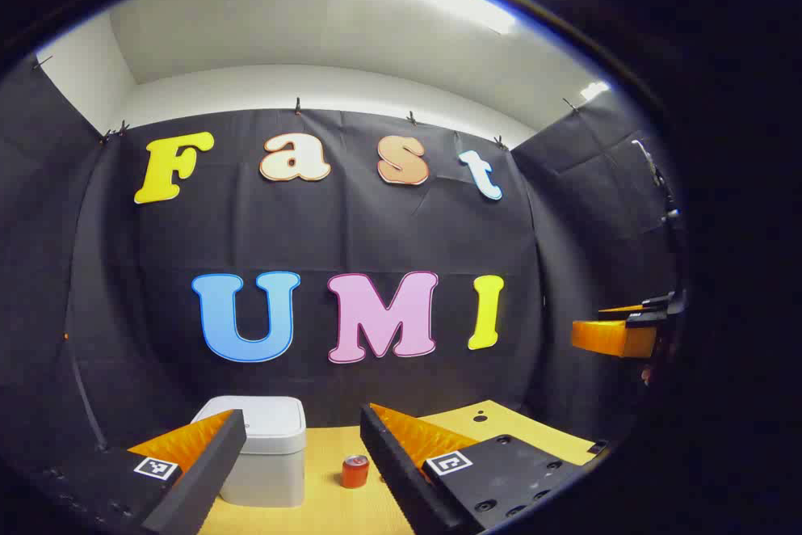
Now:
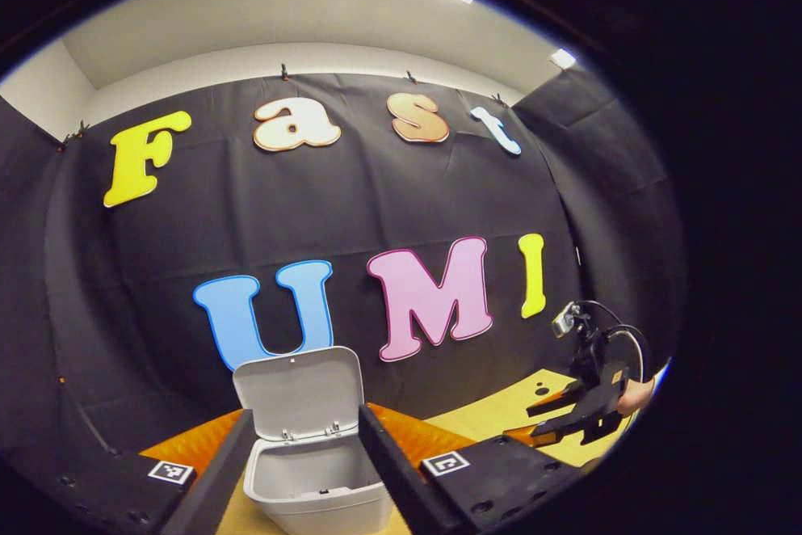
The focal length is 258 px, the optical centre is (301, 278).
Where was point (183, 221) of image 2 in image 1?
[194, 227]
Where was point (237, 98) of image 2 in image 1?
[253, 127]
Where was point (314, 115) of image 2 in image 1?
[312, 152]
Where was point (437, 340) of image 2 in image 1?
[380, 353]
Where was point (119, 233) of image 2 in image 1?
[141, 224]
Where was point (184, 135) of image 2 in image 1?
[206, 154]
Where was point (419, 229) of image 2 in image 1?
[378, 259]
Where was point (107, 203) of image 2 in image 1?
[137, 200]
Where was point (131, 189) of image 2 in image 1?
[157, 192]
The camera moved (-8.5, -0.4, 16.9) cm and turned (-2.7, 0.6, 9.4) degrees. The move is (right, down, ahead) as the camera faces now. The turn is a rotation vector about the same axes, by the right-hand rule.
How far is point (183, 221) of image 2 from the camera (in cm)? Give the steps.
Same point in image 1: (194, 227)
Lens distortion: too large to triangulate
Estimated depth ≈ 57.2 cm
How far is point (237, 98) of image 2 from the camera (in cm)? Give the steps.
Same point in image 1: (253, 127)
Lens distortion: too large to triangulate
Estimated depth ≈ 56.7 cm
